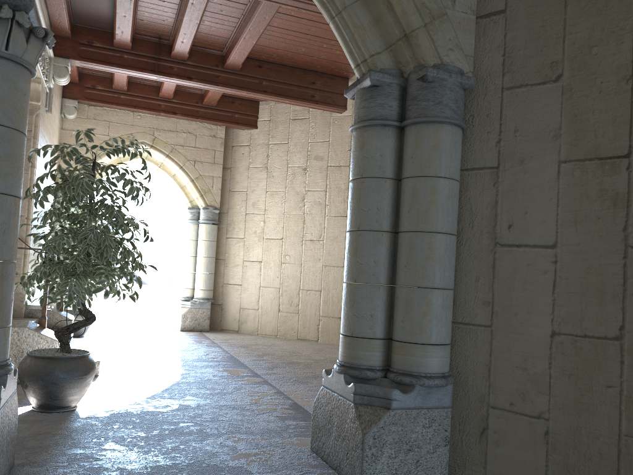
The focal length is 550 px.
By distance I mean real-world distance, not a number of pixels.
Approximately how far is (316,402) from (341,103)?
4870 millimetres

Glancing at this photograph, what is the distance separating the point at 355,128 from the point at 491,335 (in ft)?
3.55

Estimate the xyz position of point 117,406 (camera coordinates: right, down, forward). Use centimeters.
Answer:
(-118, 86, 326)

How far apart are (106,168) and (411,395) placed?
2.11 meters

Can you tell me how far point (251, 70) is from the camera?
6.32 m

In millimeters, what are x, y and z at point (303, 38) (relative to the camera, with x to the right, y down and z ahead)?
(-139, -2343, 5721)

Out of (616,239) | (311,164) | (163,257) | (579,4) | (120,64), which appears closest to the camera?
(616,239)

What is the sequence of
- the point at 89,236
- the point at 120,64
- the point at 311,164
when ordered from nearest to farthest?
the point at 89,236 → the point at 120,64 → the point at 311,164

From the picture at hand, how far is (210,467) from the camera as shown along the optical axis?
2.33m

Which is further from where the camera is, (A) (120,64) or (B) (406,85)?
(A) (120,64)

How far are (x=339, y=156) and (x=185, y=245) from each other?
254cm

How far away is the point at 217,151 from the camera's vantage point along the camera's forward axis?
780 centimetres

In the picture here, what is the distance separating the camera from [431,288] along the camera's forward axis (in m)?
2.30

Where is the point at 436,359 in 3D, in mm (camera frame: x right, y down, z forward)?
(495, 400, 2266)

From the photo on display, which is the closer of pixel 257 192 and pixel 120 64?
pixel 120 64

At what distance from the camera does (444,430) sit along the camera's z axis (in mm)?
2282

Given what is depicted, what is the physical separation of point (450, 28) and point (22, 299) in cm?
451

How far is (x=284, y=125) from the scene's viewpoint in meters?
7.70

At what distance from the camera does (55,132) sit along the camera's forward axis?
21.6 feet

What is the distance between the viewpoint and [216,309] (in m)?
7.99

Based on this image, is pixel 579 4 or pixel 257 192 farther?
pixel 257 192

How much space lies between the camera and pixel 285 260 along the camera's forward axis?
7.57m

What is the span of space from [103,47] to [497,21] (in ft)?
15.4
